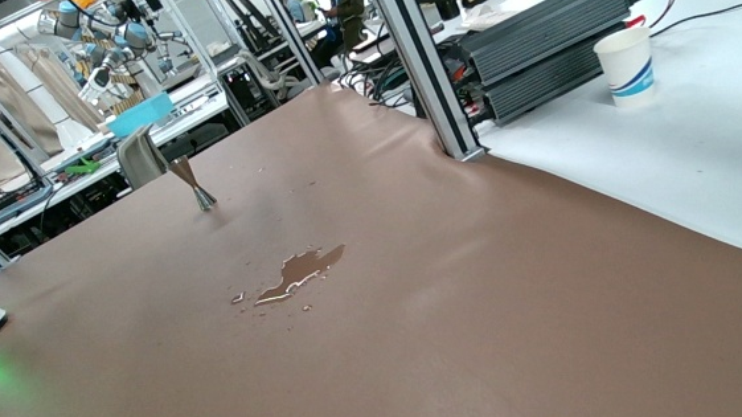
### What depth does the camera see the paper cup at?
63.7 cm

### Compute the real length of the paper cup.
10.2 cm

